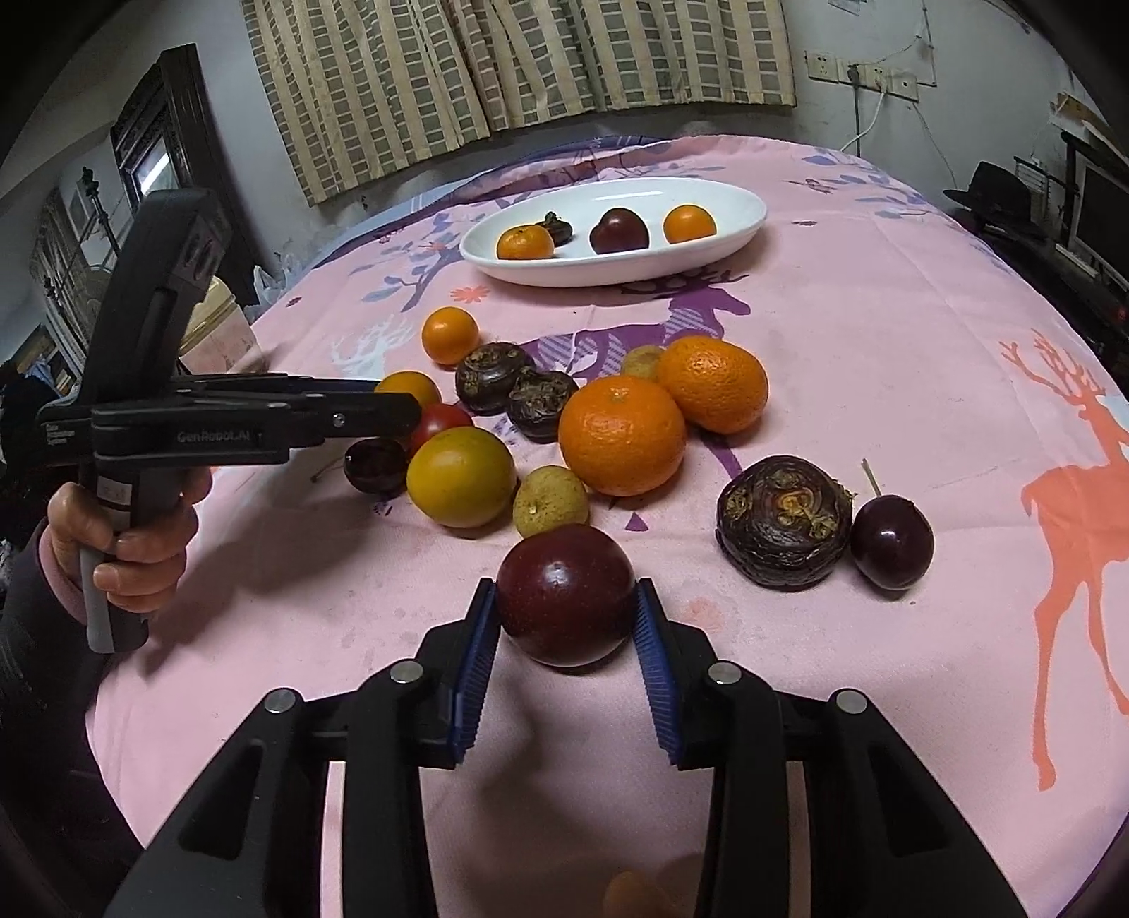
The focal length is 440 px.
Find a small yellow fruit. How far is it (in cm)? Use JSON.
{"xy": [550, 498], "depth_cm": 14.1}
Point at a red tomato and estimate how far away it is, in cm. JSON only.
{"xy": [441, 416], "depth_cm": 18.1}
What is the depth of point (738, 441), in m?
0.16
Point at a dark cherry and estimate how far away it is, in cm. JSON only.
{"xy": [891, 534], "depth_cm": 9.8}
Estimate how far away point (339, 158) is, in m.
0.86
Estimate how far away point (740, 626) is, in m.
0.12
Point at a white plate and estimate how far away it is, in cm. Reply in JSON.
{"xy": [739, 212], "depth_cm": 29.8}
